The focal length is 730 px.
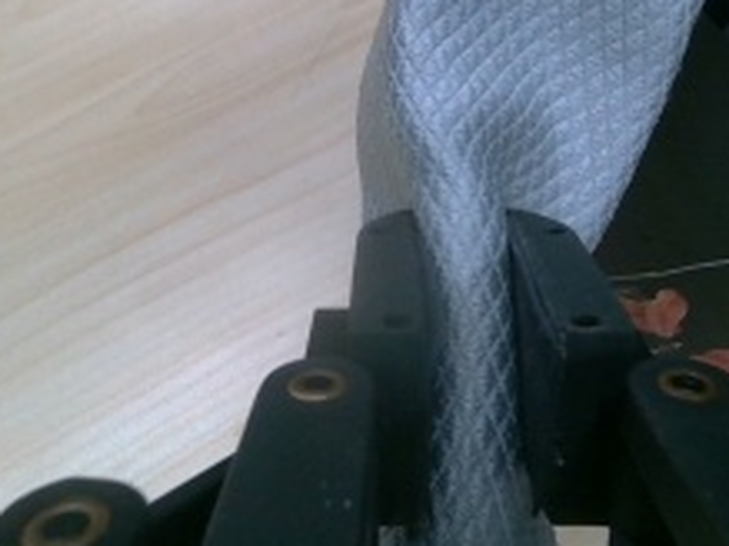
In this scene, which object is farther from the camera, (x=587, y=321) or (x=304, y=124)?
(x=304, y=124)

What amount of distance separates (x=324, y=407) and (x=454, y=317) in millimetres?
31

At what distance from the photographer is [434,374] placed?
0.094 m

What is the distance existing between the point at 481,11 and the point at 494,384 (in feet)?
0.166

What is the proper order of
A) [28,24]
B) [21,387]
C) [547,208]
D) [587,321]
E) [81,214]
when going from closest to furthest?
[587,321], [547,208], [21,387], [81,214], [28,24]

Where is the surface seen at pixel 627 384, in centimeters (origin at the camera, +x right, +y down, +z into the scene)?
(2.7, 1.1, 7.3)

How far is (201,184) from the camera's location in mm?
287

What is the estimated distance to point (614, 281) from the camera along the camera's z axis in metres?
0.284

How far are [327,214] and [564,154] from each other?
18.2cm

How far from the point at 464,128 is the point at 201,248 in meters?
0.197

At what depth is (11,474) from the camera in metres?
0.252

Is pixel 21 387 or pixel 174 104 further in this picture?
pixel 174 104

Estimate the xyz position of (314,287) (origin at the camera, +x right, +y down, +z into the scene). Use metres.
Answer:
(-0.019, 0.005, 0.276)

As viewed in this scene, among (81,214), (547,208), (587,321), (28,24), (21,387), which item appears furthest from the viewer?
(28,24)

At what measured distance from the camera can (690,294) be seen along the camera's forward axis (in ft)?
0.932

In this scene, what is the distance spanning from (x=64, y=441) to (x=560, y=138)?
213 mm

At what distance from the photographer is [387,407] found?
8.0 centimetres

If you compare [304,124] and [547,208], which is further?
[304,124]

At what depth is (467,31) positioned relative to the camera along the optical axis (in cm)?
9.8

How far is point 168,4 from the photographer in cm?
31.1

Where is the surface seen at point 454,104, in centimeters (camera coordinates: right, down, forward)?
(1.2, -2.3, 9.7)

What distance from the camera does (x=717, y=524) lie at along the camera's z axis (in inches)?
2.12

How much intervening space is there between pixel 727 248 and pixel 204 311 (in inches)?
8.30
